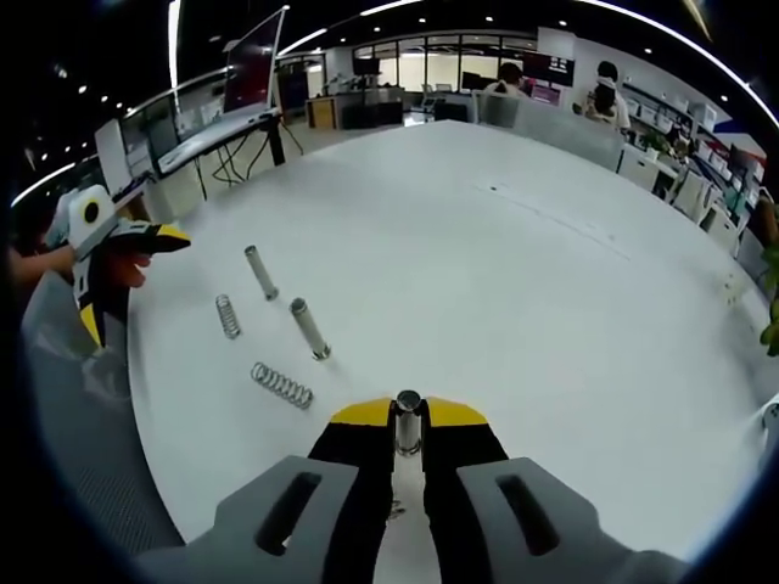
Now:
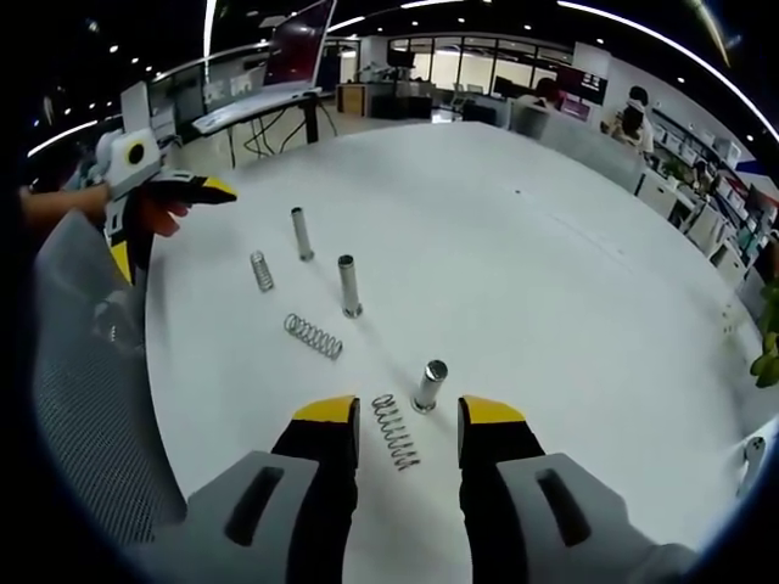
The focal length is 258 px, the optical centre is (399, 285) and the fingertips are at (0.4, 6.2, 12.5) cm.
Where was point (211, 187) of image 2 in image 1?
[164, 236]
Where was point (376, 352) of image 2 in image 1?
[348, 392]
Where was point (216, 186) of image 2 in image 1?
[168, 234]
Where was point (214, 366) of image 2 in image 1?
[193, 421]
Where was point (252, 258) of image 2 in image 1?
[218, 303]
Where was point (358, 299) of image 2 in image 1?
[323, 340]
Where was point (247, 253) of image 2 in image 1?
[213, 297]
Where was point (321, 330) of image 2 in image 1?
[289, 378]
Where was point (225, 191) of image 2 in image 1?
[179, 237]
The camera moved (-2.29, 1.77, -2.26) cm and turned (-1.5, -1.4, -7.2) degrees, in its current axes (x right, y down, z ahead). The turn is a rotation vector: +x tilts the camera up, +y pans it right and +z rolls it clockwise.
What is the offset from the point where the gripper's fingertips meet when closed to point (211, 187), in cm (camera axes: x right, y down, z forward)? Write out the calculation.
In image 1: (164, 236)
Lens distortion: too large to triangulate
Depth by eye ≈ 20.1 cm
Right of the camera ≈ -19.6 cm
Down from the camera ≈ -10.2 cm
Offset = (right, down, depth) − fingertips = (-19.6, -10.2, 20.1) − (0.4, 6.2, 12.5) = (-20.0, -16.4, 7.6) cm
Would closing now pinch that exact spot? no
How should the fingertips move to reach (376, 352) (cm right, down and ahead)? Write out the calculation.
In image 1: (348, 392)
Lens distortion: too large to triangulate
Depth by eye ≈ 19.1 cm
Right of the camera = (x − centre x) × depth ÷ focal length = (376 − 399) × 19.1 ÷ 258 = -1.7 cm
Down from the camera = (y − centre y) × depth ÷ focal length = (352 − 285) × 19.1 ÷ 258 = 5.0 cm
Offset = (right, down, depth) − fingertips = (-1.7, 5.0, 19.1) − (0.4, 6.2, 12.5) = (-2.1, -1.2, 6.6) cm
Would closing now pinch that exact spot? no
